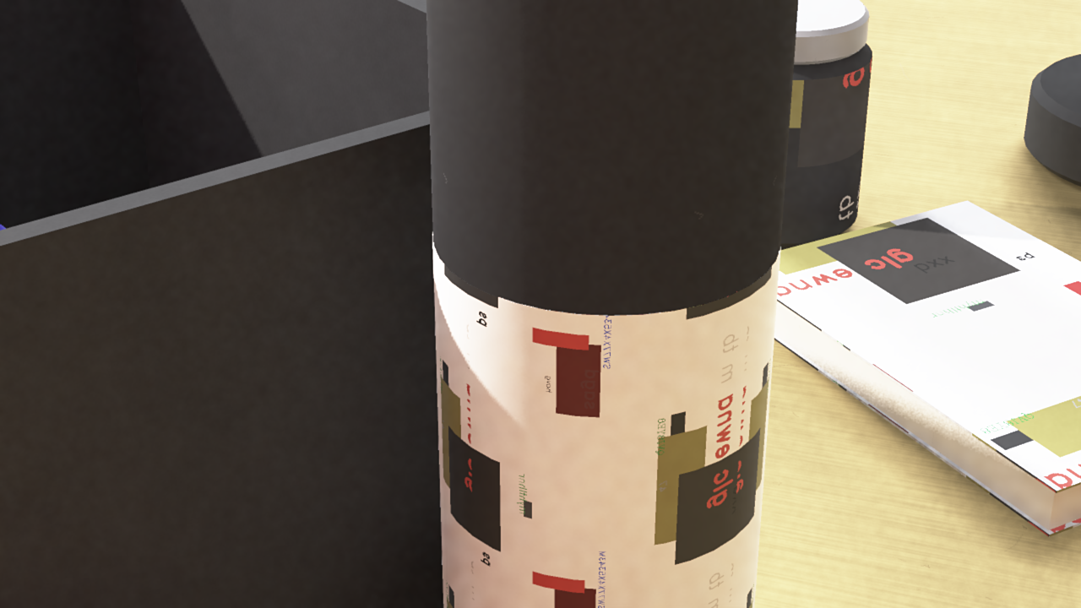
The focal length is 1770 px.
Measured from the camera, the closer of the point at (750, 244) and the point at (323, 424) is the point at (750, 244).
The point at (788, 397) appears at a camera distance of 67.8 centimetres.
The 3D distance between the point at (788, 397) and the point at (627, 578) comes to 24.6 centimetres.
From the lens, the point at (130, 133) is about 75.3 centimetres away.
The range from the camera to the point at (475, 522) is 45.6 centimetres.
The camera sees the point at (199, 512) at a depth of 47.4 centimetres.
